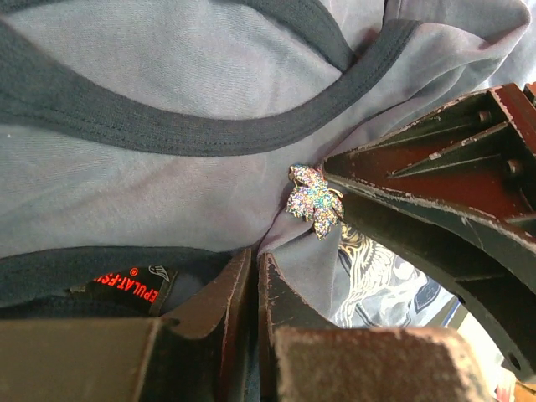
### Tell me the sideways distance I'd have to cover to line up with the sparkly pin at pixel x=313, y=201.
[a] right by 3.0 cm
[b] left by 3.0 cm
a

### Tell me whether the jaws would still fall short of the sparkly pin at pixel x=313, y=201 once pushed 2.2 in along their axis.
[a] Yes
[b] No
b

